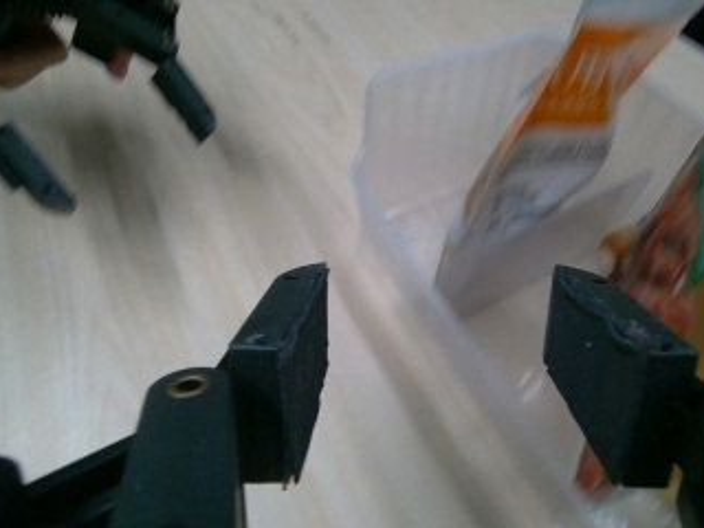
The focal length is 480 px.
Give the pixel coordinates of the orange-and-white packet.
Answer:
[542,166]

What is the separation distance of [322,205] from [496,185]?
0.14m

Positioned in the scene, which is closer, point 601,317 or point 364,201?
point 601,317

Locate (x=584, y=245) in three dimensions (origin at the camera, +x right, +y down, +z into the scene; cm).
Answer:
(12.8, -1.0, 25.3)

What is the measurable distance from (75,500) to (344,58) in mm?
389

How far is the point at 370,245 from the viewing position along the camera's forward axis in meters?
0.28

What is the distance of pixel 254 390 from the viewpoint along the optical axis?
0.07 metres

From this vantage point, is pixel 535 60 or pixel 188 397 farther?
pixel 535 60

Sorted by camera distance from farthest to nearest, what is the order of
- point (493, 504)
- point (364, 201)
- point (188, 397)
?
point (364, 201) > point (493, 504) > point (188, 397)

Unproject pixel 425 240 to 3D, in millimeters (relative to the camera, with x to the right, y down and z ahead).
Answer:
(44, -14, 279)

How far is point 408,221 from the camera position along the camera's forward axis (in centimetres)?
28.8

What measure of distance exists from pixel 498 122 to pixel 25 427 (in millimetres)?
288

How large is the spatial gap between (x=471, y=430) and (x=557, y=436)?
0.130 ft

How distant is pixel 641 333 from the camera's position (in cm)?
7.0

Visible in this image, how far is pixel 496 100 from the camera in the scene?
0.27m

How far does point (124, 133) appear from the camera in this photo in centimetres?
34.0

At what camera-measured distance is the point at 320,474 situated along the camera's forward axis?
0.21 meters

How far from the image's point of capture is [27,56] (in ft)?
0.85
